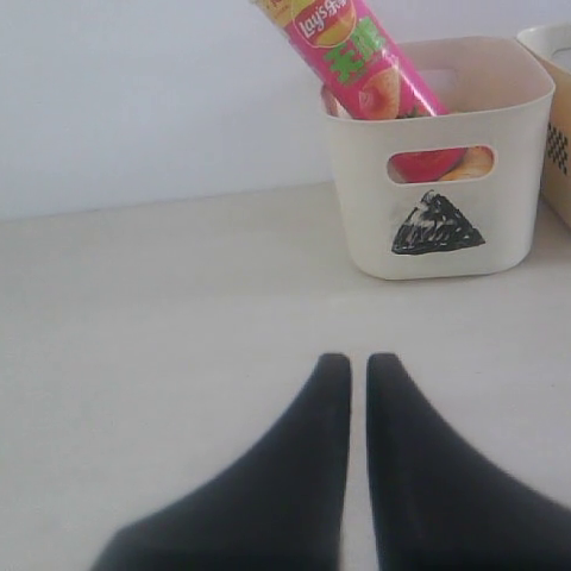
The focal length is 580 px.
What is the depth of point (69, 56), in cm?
59.0
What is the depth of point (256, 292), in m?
0.496
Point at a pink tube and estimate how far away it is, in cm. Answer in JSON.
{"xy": [338, 36], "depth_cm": 45.1}
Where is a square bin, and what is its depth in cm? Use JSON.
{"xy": [465, 226], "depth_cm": 44.6}
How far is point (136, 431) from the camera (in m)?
0.375
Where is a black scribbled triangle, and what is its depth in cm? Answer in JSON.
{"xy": [435, 226], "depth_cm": 44.5}
